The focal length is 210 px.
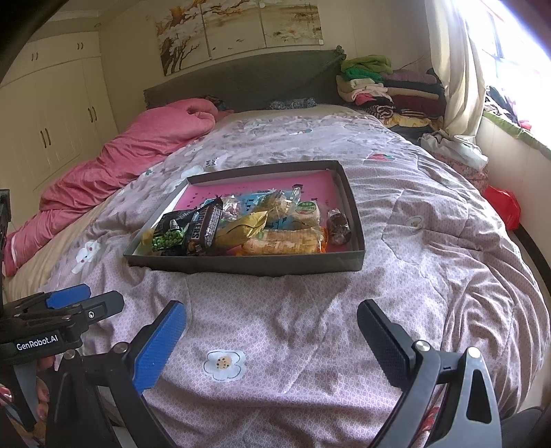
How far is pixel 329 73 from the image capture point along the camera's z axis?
1479 millimetres

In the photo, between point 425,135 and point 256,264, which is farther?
point 425,135

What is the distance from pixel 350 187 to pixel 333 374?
227 millimetres

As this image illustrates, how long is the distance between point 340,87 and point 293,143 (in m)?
1.528

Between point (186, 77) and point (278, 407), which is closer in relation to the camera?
point (278, 407)

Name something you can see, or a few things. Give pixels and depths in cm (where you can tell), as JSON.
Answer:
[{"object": "gold wrapper", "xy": [241, 229], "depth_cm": 19.1}, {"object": "pink duvet", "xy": [138, 148], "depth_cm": 64.4}, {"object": "red bag", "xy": [503, 207]}, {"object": "curtain", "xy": [455, 69]}, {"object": "orange biscuit pack", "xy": [282, 241], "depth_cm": 21.5}, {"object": "green pea pack", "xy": [169, 240], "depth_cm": 22.8}]

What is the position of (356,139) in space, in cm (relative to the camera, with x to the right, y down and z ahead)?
(26.7, -32.3, 57.9)

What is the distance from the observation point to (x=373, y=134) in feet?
2.071

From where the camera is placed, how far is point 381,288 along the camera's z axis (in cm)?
17.9

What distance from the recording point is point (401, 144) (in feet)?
1.714

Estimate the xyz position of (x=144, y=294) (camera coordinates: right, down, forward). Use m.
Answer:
(-0.153, 0.064, 0.213)

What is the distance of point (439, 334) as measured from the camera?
0.440ft

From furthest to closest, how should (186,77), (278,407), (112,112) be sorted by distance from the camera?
(112,112) → (186,77) → (278,407)

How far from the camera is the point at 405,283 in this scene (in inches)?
7.04

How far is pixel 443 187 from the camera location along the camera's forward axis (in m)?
0.286

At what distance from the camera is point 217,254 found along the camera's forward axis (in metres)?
0.225

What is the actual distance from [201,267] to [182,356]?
0.099 m

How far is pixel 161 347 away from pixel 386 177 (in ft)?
1.343
